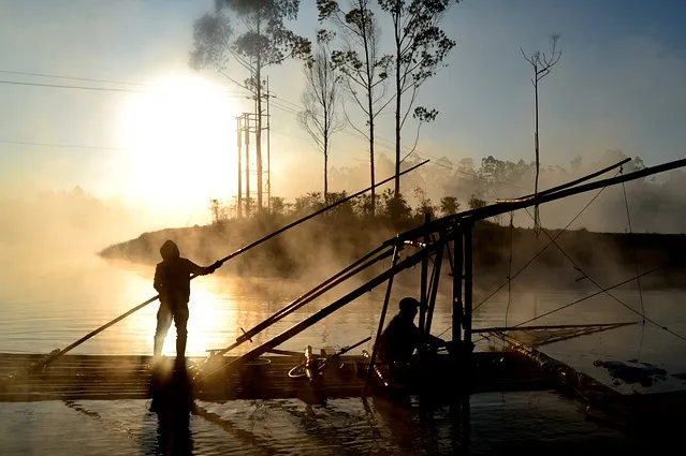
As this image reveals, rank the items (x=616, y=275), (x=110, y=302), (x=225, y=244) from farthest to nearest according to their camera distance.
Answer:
(x=225, y=244) → (x=616, y=275) → (x=110, y=302)

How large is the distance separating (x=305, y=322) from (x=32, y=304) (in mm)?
18722

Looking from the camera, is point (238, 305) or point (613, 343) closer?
point (613, 343)

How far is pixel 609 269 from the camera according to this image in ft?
115

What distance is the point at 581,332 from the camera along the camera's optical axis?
16.7 m

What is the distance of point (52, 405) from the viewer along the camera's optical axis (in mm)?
9291

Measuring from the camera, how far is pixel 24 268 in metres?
53.5

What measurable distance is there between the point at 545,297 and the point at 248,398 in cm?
1989

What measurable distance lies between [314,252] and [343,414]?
27.1 m

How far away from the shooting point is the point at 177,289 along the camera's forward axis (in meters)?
10.3

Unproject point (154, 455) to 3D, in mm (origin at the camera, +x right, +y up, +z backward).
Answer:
(-2154, -2595, -7449)

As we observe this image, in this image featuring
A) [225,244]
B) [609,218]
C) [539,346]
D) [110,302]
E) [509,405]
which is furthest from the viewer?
[609,218]

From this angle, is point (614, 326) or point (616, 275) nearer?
point (614, 326)

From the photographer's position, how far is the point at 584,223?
6884 cm

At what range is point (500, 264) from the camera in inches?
1342

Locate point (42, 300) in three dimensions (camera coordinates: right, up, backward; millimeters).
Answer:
(-11683, -2838, -25394)

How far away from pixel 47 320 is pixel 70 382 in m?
10.4

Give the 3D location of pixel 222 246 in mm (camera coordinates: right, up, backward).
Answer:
(-7997, -1215, -43461)

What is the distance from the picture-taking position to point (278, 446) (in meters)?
7.96

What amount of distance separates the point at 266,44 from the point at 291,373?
3398cm

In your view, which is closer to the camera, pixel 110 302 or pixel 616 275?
pixel 110 302

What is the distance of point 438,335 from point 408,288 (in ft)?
39.5

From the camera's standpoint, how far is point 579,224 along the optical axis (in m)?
68.7
